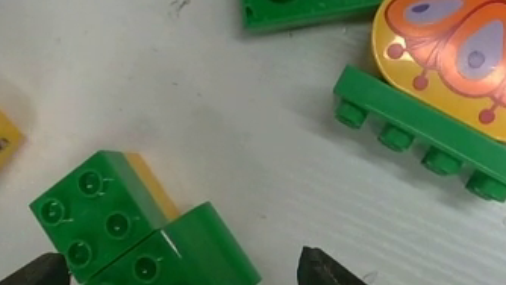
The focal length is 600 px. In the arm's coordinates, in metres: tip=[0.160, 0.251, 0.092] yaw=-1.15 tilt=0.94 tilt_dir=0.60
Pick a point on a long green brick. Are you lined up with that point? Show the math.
Long green brick: pixel (505, 173)
Going straight down, the gripper lands at: (216, 252)
Offset right in the picture: about 0.084 m
Offset up in the picture: about 0.023 m
Picture right, in the arm's axes = (cos(yaw), sin(yaw)) = (cos(-1.15), sin(-1.15)) = (0.408, -0.913)
Picture up, in the arm's axes = (-sin(yaw), cos(yaw)) = (0.913, 0.408)
Move = offset right * picture right + offset up * picture up = 0.084 * (0.408, -0.913) + 0.023 * (0.913, 0.408) = (0.055, -0.067) m
New position = tip + move = (0.160, 0.251) + (0.055, -0.067) = (0.215, 0.184) m
Distance to move = sqrt(0.055^2 + (-0.067)^2) = 0.087 m
Lined up (within 0.02 m)? 0.087 >= 0.02, so no
